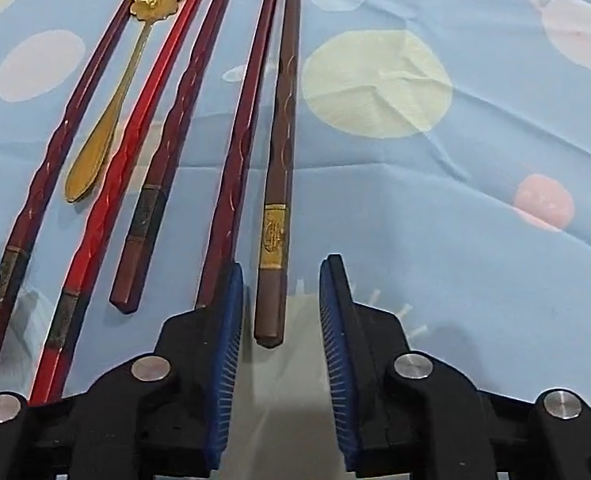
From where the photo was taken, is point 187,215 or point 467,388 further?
point 187,215

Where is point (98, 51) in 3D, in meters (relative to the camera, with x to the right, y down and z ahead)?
(-0.086, -0.079, 0.188)

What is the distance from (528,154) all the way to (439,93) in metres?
0.038

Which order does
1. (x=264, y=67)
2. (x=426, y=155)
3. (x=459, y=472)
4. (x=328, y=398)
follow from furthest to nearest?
(x=264, y=67) > (x=426, y=155) > (x=328, y=398) > (x=459, y=472)

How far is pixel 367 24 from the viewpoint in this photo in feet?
0.578

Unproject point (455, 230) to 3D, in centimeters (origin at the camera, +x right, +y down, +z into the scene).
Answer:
(4.6, -0.2, 13.8)

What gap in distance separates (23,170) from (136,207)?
0.058 metres

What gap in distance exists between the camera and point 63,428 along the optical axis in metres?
0.072

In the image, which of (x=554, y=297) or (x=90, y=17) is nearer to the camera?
(x=554, y=297)

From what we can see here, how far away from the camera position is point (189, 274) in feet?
0.468

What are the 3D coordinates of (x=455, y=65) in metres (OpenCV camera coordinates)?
(0.058, -0.061, 0.162)

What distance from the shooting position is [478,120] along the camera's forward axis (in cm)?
15.2

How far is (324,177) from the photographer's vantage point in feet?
0.494

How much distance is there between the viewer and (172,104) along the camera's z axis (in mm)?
171

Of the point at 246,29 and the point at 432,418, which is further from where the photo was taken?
the point at 246,29

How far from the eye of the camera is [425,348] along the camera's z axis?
0.125 m

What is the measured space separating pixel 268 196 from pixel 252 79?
1.98 inches

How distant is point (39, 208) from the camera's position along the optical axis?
157mm

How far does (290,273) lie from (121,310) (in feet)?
0.168

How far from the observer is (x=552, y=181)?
139mm

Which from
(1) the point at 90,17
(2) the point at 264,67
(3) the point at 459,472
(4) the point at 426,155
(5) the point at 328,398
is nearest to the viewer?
(3) the point at 459,472

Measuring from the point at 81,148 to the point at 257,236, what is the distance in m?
0.078

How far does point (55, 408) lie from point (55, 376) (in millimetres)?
64
